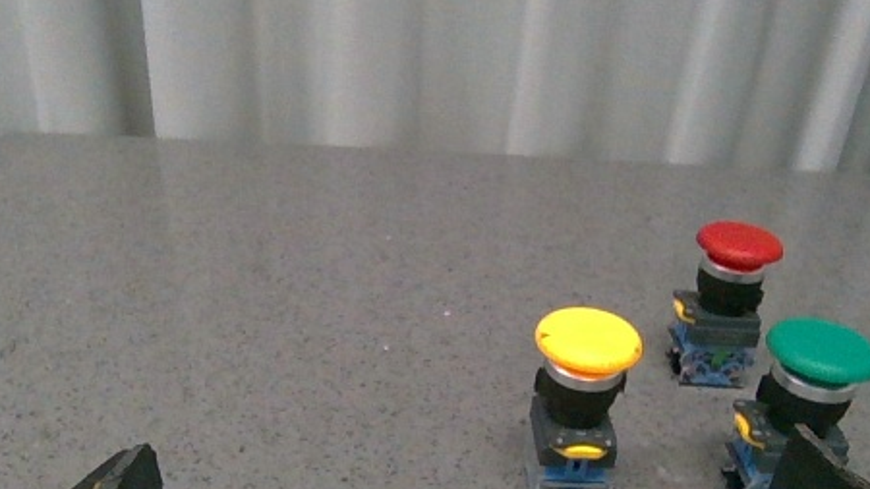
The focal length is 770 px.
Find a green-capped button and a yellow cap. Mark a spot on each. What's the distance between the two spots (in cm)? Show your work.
Green-capped button: at (824, 352), depth ≈ 27.6 cm
Yellow cap: at (588, 343), depth ≈ 27.9 cm
Gap in the image plane ≈ 8.5 cm
Depth gap = 27.9 - 27.6 = 0.3 cm
Total distance = √(gap in the image plane² + depth gap²) = √(8.5² + 0.3²) = 8.5 cm
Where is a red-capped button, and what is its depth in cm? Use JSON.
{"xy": [739, 246], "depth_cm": 35.1}
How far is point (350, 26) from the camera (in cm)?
64.1
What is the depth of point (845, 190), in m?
0.636
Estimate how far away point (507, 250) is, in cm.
51.3
